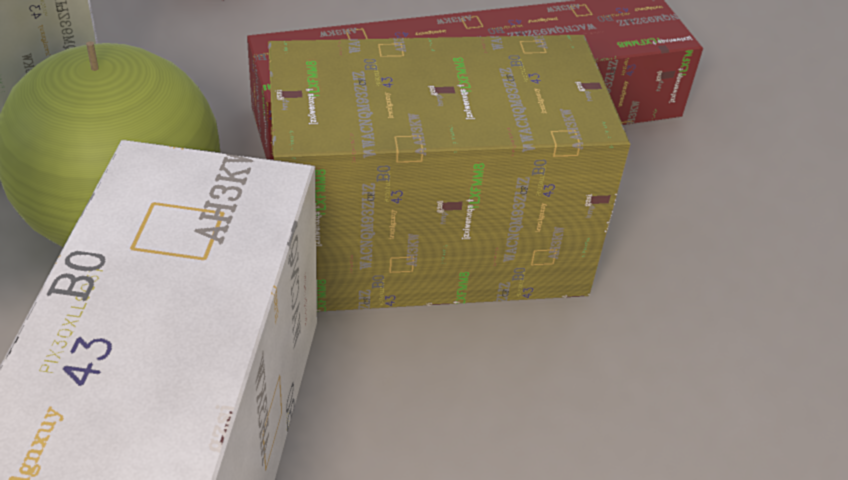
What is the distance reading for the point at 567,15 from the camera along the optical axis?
1.485 ft

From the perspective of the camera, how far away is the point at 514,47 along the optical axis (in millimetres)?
367

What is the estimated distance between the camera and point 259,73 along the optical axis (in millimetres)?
408

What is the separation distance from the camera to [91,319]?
0.27m

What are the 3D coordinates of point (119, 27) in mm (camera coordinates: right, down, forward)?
(-146, -102, 491)

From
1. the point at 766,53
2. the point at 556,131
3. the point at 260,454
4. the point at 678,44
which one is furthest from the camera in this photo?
the point at 766,53

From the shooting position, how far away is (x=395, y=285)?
0.37 m

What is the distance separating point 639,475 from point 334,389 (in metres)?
0.10

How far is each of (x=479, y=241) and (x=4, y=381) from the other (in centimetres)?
16.6

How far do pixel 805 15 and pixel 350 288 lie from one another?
1.043 ft

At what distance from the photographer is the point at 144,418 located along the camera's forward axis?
0.806 feet

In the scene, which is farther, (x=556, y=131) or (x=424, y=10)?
(x=424, y=10)

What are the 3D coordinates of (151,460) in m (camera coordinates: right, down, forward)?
(-0.063, 0.051, 0.238)

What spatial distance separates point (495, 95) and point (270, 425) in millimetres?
133

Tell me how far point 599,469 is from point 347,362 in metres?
0.09

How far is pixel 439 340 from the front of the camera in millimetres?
367

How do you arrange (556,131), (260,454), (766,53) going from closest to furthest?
(260,454) < (556,131) < (766,53)

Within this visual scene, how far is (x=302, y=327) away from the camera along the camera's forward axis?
336 mm

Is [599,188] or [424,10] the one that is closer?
[599,188]

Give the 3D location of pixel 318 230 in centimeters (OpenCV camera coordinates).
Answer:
(-3.5, -0.3, 34.3)

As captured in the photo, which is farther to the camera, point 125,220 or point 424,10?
point 424,10

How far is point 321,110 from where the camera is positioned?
0.33m

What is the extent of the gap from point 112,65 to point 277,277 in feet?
0.39
